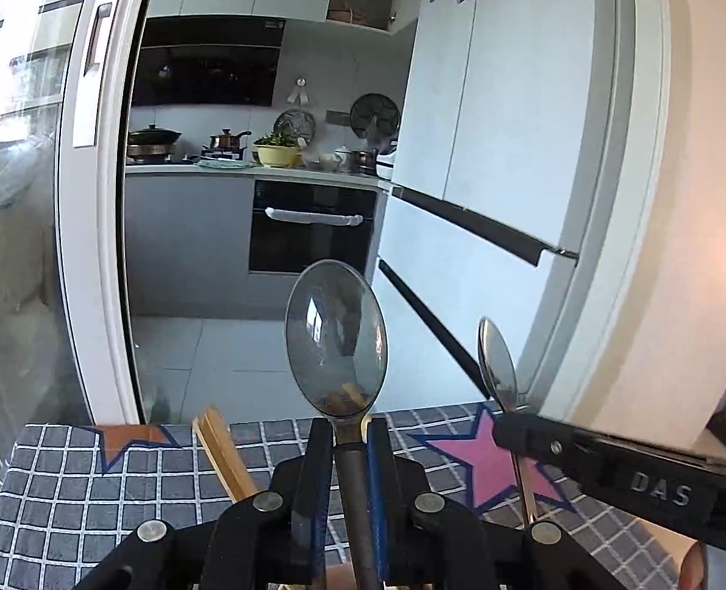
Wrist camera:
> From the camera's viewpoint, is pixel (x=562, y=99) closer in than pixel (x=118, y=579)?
No.
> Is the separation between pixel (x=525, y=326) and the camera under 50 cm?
No.
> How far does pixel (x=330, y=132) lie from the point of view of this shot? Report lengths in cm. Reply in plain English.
Its depth is about 211.0 cm.
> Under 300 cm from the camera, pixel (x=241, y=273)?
Yes.
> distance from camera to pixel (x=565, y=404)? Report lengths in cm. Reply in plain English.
Roughly 49.7 cm from the viewpoint.
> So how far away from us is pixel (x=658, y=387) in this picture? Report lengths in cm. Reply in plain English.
Pixel (x=658, y=387) sits about 41.1 cm away.
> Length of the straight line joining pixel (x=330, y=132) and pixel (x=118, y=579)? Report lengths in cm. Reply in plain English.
About 231.3 cm.
